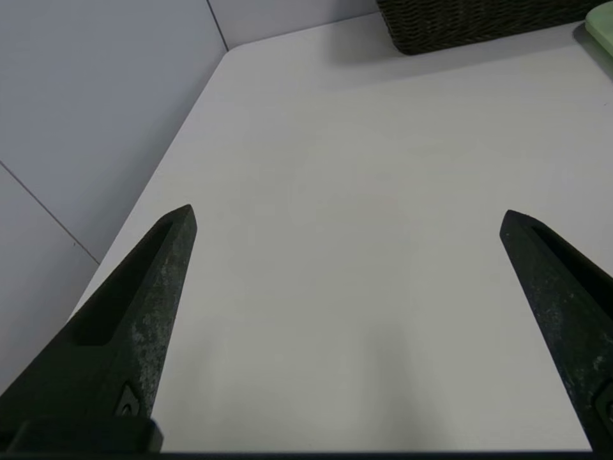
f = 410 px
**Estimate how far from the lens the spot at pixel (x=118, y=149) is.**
Approximately 41.3 centimeters

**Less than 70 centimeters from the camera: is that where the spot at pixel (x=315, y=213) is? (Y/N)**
Y

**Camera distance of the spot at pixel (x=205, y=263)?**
Approximately 29.9 centimeters

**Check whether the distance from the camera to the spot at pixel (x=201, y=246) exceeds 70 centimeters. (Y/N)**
N

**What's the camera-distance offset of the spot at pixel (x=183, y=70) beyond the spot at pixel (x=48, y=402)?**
Approximately 46.5 centimeters

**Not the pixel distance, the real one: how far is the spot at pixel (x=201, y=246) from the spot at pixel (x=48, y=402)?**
Approximately 25.5 centimeters

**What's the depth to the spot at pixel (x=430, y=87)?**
Approximately 38.6 centimeters

